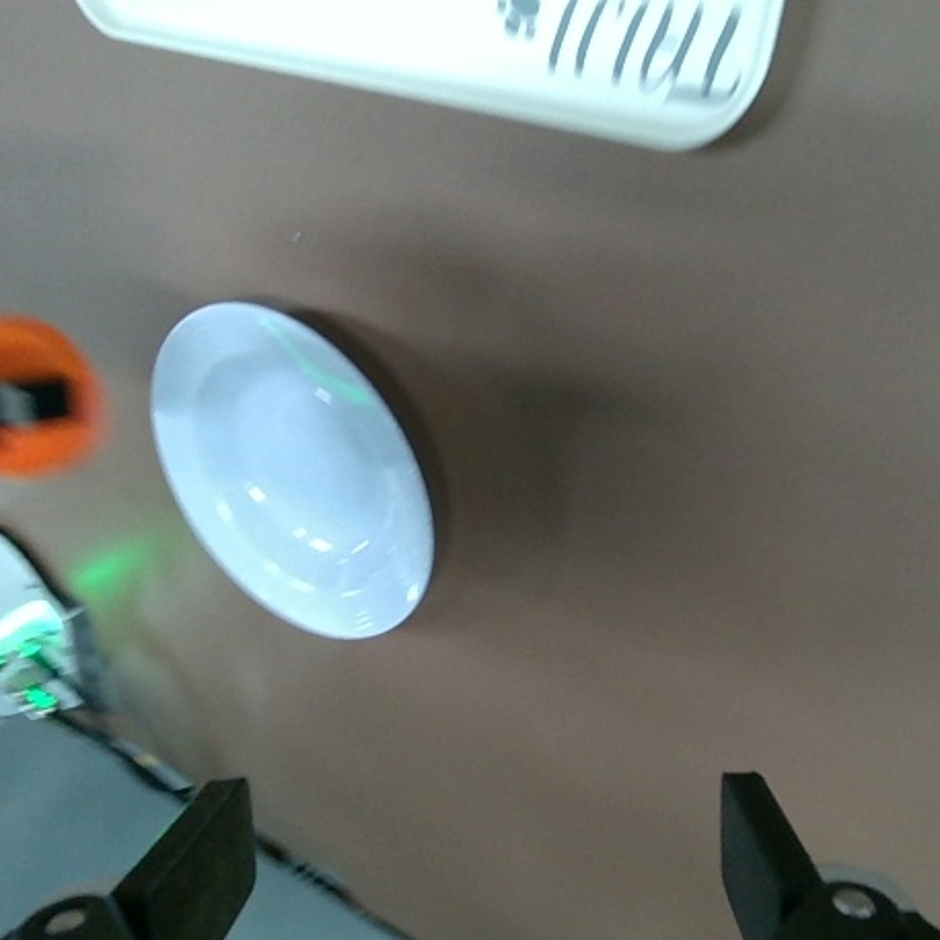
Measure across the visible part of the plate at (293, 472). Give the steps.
Actual span ≈ 21.8 cm
Edges: (188, 315), (396, 626)
Apparent span = √((396 − 188)² + (626 − 315)²) = 374 px
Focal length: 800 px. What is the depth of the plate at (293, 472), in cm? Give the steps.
Distance from the camera = focal length × actual span / apparent span = 800 × 21.8 / 374 = 46.6 cm
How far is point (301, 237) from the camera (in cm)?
43.0
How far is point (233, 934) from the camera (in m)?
0.745
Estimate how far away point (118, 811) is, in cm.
82.4
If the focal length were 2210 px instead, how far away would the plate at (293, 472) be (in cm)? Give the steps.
Distance from the camera = focal length × actual span / apparent span = 2210 × 21.8 / 374 = 128.8 cm
